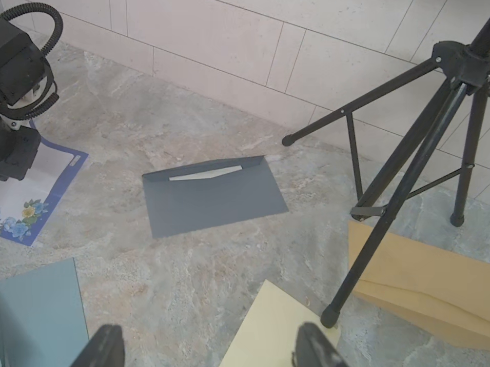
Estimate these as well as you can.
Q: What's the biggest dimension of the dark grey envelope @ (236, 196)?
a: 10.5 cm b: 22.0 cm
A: b
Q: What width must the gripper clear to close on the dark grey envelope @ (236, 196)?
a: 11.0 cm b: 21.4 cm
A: a
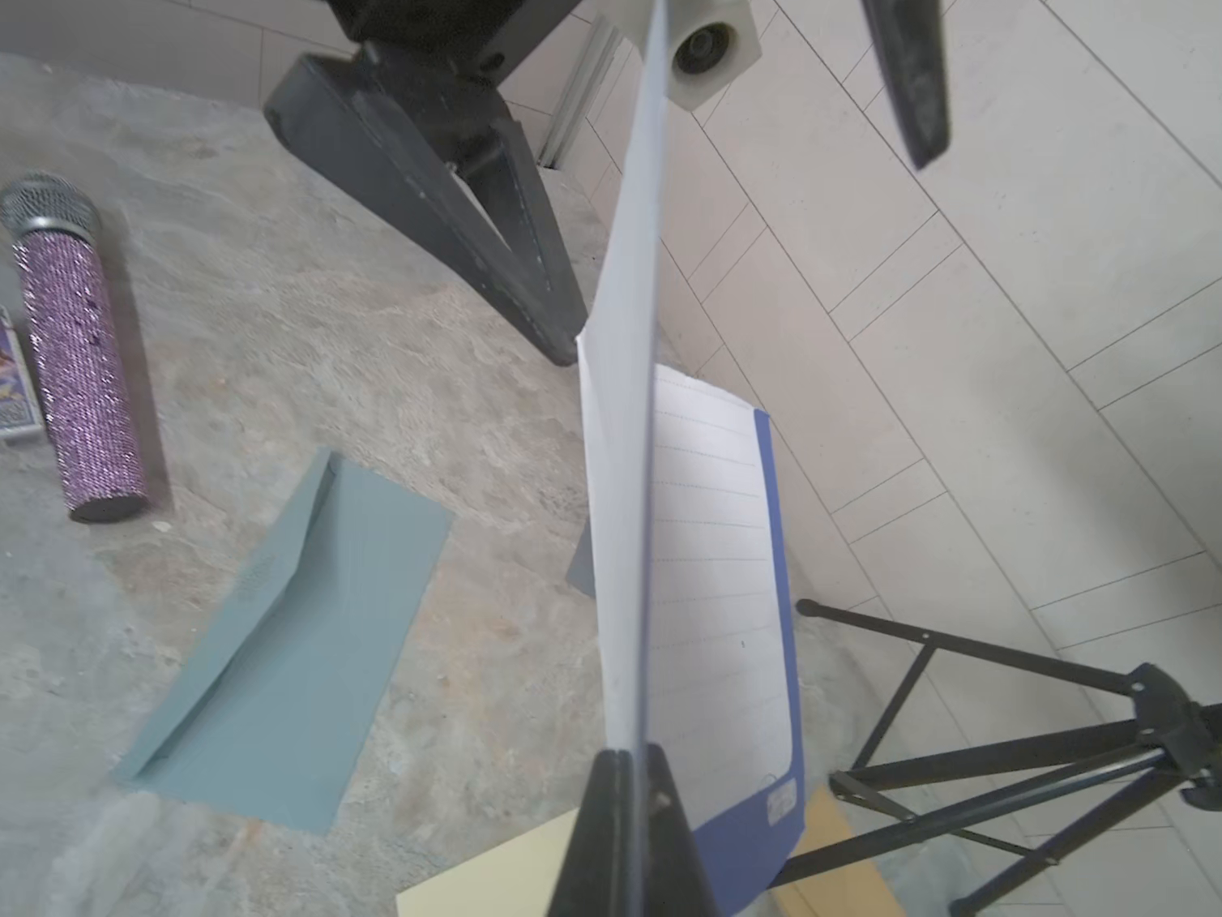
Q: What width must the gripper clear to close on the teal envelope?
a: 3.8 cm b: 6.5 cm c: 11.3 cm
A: c
